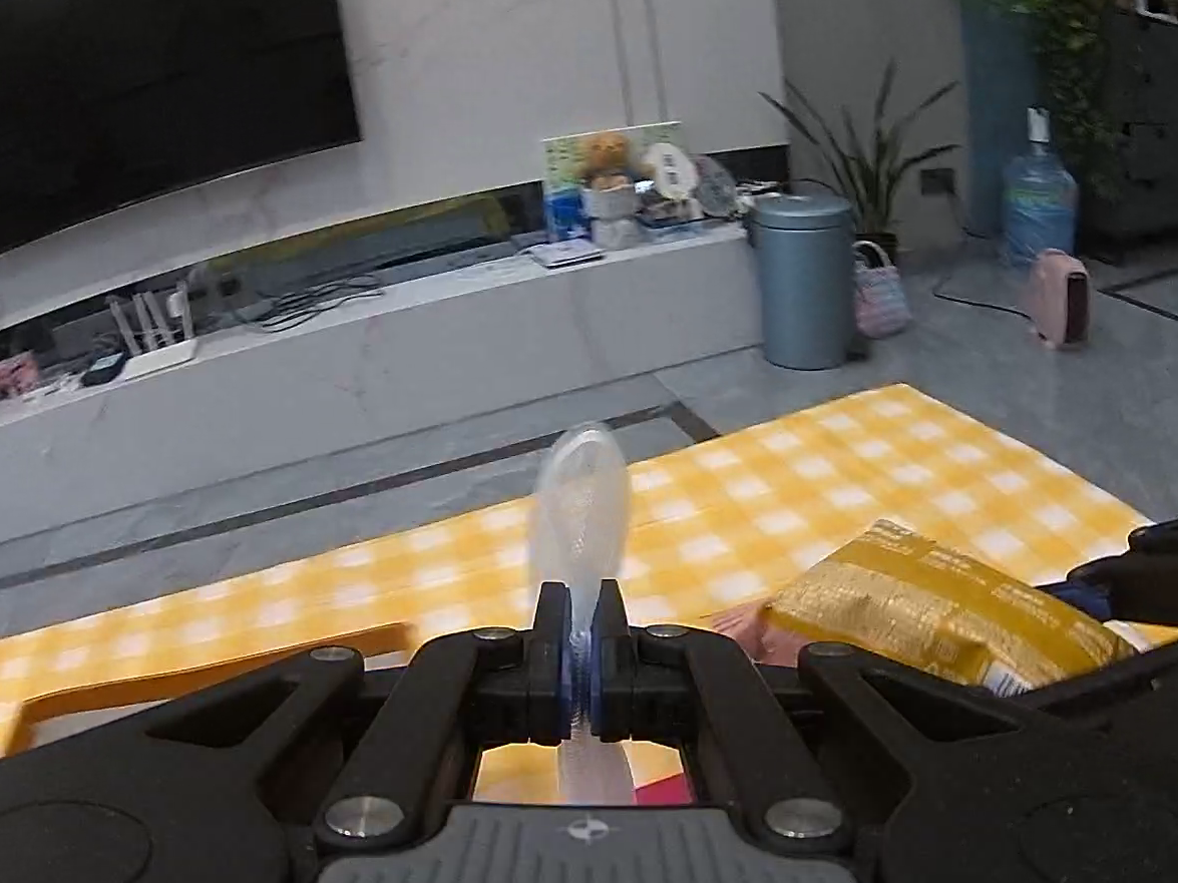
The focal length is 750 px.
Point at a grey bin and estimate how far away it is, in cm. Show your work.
Location: (803, 238)
Edges: (798, 195), (814, 369)
Size in pixels = √((814 − 798)² + (369 − 195)²) = 175 px
Actual size ≈ 42.2 cm
Distance = focal length × actual size / size in pixels = 750 × 42.2 / 175 = 180.9 cm
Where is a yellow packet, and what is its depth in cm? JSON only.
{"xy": [897, 594], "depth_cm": 18.9}
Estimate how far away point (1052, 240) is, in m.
2.18
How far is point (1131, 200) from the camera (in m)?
2.15
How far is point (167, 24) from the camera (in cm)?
135.9
